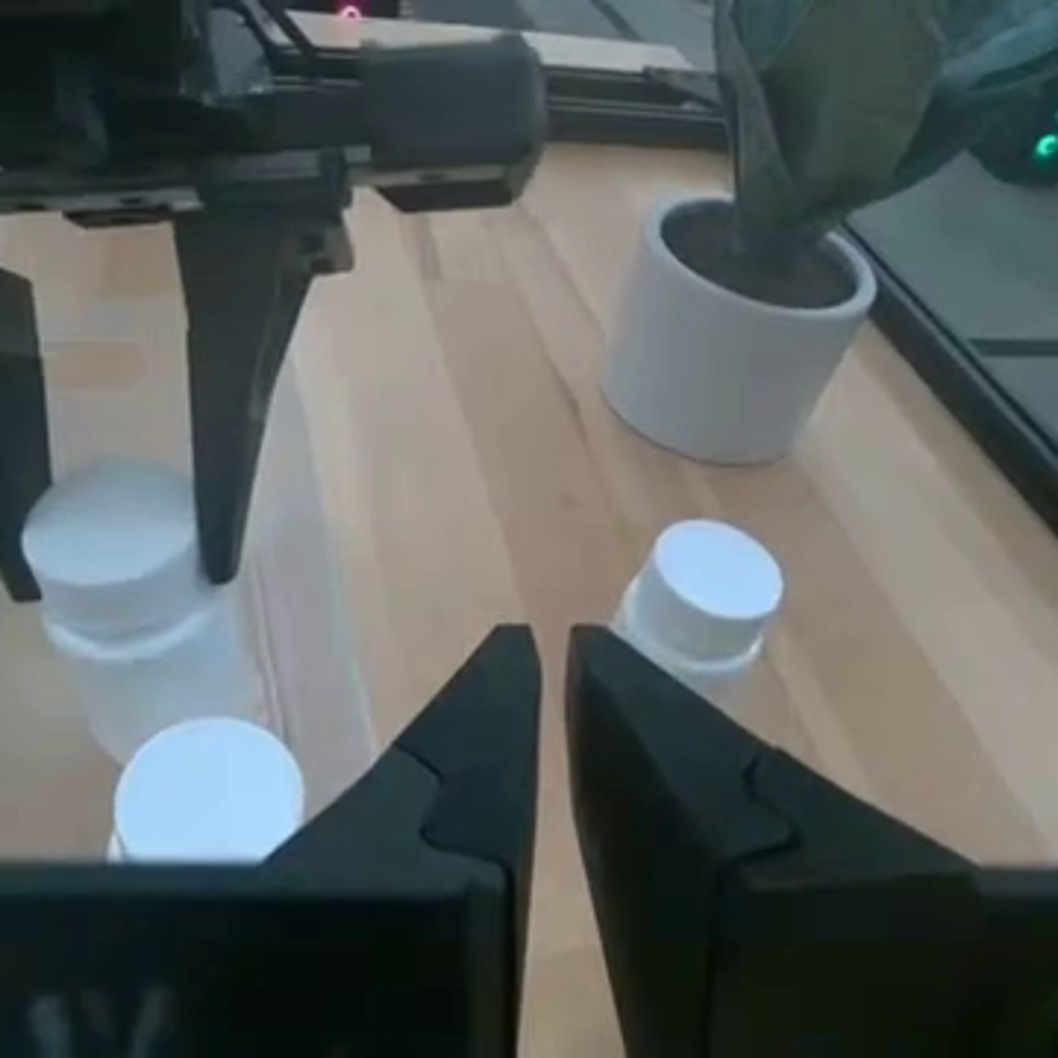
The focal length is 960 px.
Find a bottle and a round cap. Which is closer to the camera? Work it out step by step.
Bottle: pixel (142, 621), depth ≈ 18.7 cm
Round cap: pixel (709, 586), depth ≈ 24.8 cm
Compare the depths: 18.7 < 24.8
Closer: bottle
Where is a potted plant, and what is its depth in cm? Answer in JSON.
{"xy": [865, 83], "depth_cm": 27.7}
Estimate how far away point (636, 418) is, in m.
0.40
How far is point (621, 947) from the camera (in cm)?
8.7
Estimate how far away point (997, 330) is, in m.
2.57
